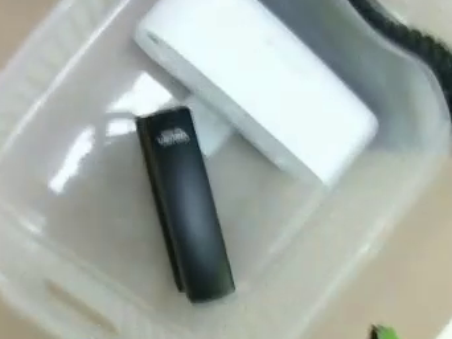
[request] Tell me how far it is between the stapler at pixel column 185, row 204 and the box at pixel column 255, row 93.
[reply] Best guess: 7.3 cm.
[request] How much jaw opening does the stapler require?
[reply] About 3.2 cm.
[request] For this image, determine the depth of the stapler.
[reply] 26.4 cm, roughly.
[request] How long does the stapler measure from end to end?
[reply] Around 10.8 cm long.
